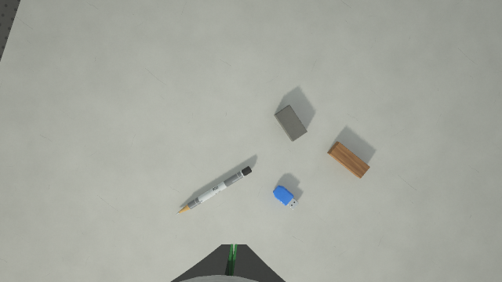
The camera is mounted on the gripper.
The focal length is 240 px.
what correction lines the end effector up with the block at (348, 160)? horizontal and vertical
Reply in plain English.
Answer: Slide 141 mm right and 29 mm up.
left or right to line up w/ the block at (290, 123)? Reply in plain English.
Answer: Going by the photo, right.
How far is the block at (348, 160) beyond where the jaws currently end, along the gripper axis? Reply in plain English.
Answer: Something like 186 mm.
